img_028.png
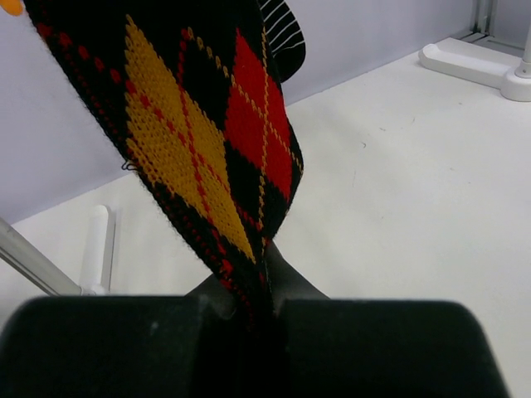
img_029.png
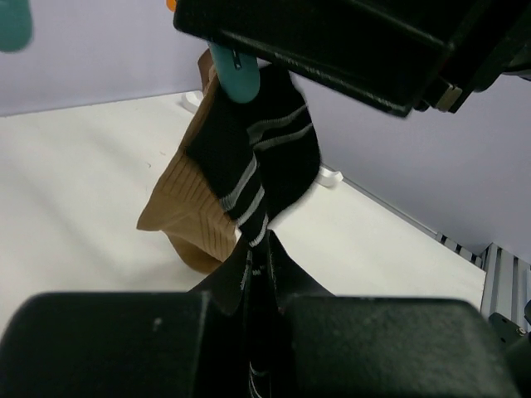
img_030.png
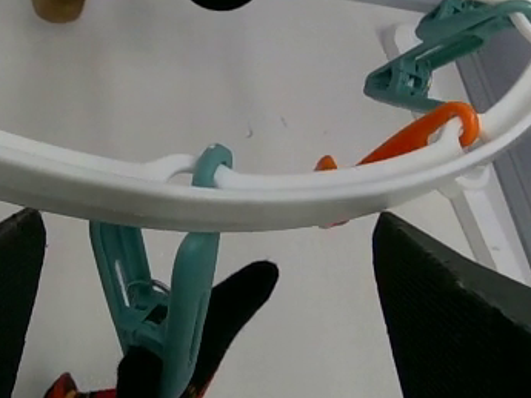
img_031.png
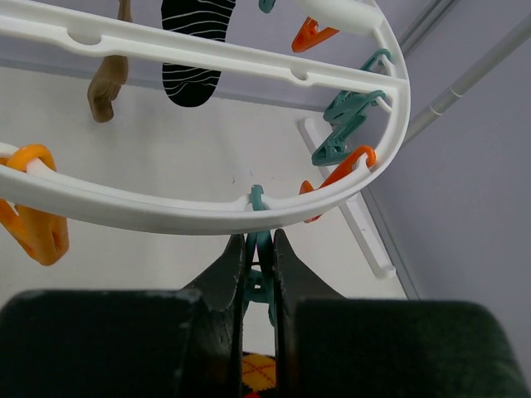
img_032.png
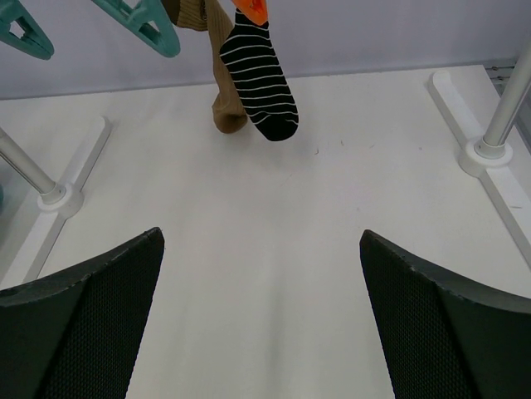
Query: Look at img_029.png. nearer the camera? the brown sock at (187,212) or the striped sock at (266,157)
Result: the striped sock
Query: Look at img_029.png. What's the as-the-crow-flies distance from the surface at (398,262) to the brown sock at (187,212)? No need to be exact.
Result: It's about 14 inches.
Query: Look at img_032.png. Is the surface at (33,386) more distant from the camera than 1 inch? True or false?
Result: True.
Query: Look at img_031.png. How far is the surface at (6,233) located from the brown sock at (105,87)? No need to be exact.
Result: I get 8 inches.
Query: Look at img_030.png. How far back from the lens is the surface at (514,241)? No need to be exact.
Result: Maybe 25 inches.
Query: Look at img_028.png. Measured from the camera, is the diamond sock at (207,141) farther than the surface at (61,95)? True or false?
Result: False.
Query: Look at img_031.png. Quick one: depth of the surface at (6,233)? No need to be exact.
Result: Approximately 15 inches.
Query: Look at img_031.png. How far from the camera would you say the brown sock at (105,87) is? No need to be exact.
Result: Depth: 16 inches.
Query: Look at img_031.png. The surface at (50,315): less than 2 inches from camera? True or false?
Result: True.
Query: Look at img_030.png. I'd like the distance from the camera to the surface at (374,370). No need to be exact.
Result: It's about 20 inches away.
